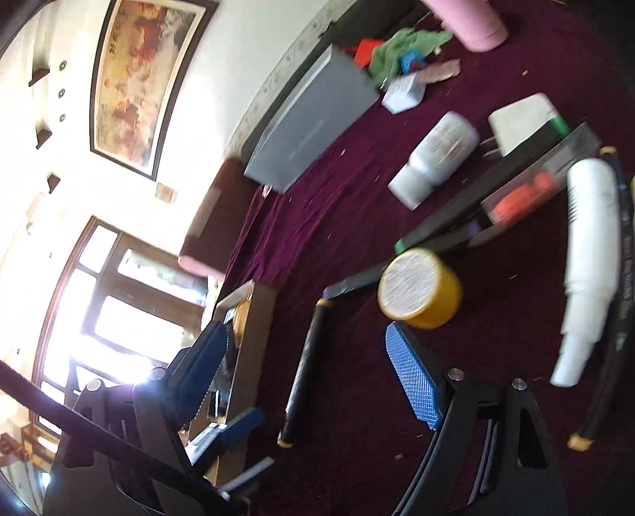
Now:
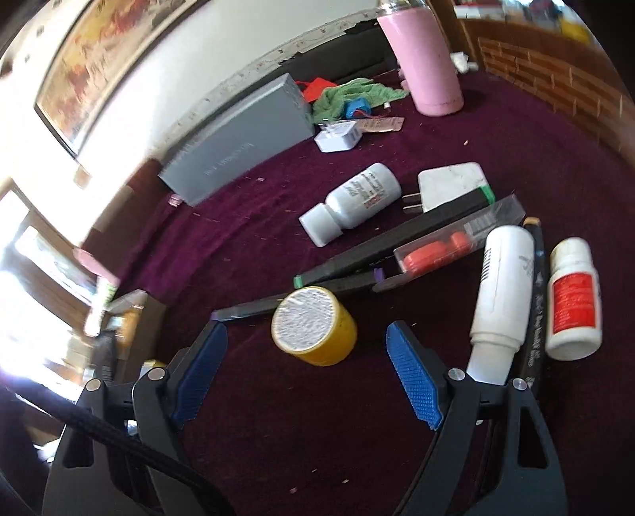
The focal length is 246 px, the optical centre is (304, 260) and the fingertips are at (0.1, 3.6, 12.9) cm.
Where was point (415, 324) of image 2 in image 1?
[514, 277]
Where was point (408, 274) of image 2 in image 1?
[501, 224]
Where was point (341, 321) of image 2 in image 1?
[444, 281]
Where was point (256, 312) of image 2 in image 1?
[363, 283]
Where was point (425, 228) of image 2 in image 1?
[510, 173]
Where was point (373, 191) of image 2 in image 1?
[451, 142]
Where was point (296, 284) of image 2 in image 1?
[398, 250]
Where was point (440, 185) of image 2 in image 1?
[513, 125]
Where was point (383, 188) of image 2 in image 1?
[459, 138]
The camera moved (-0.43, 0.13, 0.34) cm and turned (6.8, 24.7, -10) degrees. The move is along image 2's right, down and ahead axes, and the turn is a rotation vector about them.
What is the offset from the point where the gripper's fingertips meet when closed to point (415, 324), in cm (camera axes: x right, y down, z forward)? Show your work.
Match in image 1: (514, 277)
Lens distortion: too large to triangulate
Depth by eye ~ 12.5 cm
Right of the camera ~ 6.2 cm
Down from the camera ~ 3.6 cm
Offset = (right, down, depth) - fingertips = (6.2, 3.6, 12.5) - (0.1, 3.6, 12.9) = (6.1, 0.0, -0.4) cm
Between the fingers? no
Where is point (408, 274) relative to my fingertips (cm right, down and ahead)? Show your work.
Match in image 1: (501, 224)
Lens distortion: too large to triangulate
Depth by eye ~ 13.4 cm
Right of the camera ~ 6.0 cm
Down from the camera ~ 0.8 cm
Offset = (right, down, depth) - fingertips = (6.0, 0.8, 13.4) - (0.1, 3.6, 12.9) = (5.9, -2.8, 0.5) cm
Between the fingers? no
